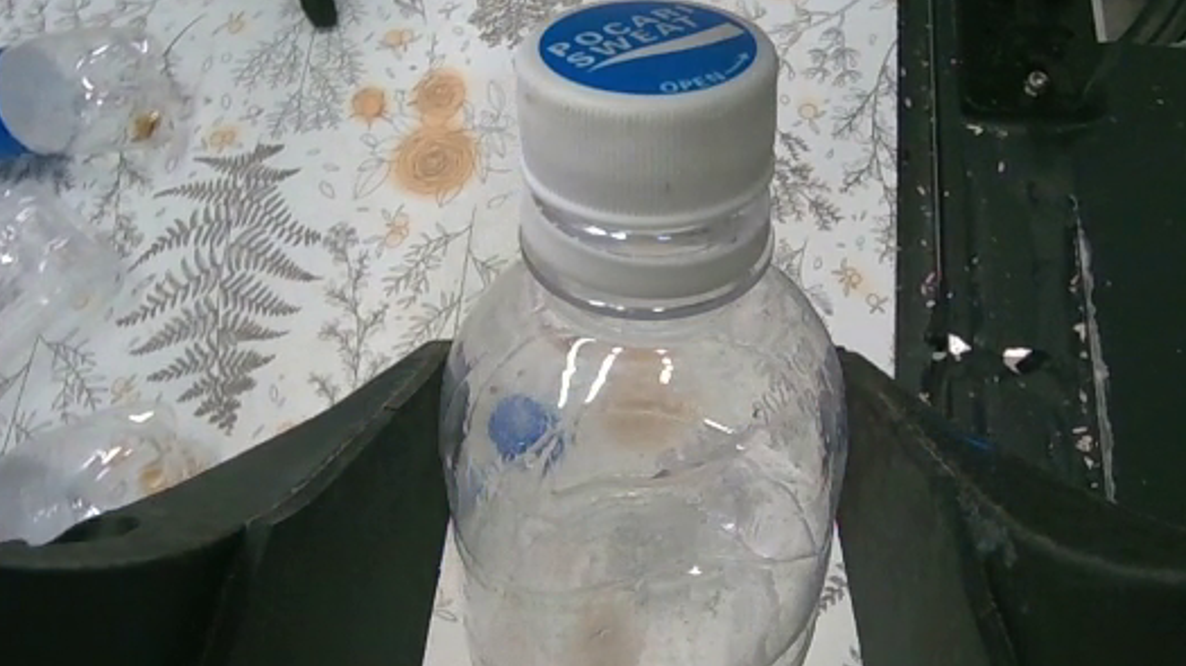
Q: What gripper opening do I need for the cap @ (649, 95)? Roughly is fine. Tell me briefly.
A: It measures about 28 millimetres.
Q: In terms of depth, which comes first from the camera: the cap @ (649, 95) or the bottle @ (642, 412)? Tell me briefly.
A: the cap
